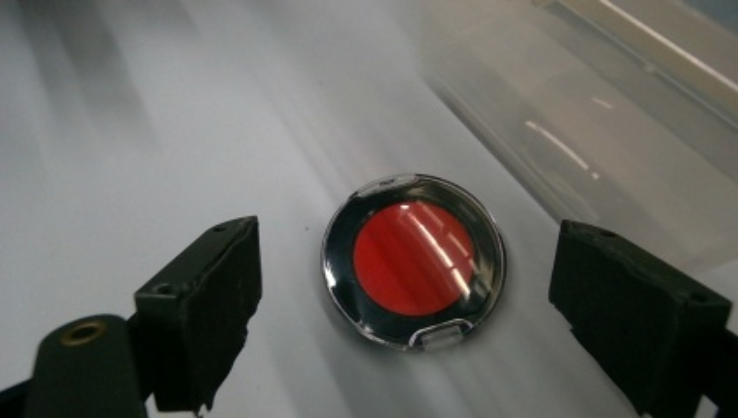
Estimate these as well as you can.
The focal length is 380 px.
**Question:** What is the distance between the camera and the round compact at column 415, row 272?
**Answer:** 12.6 cm

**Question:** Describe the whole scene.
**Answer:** A round, clear-lidded compact with a red center and black rim sits on a pale, smooth surface. Black gripper jaws reach in from the left and right edges. A translucent plastic container is at the upper right.

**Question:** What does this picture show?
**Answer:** A round compact with a red center lies on a pale surface between black gripper jaws.

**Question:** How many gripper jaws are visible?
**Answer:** Two.

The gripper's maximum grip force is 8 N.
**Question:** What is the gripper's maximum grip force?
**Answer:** 8 N.

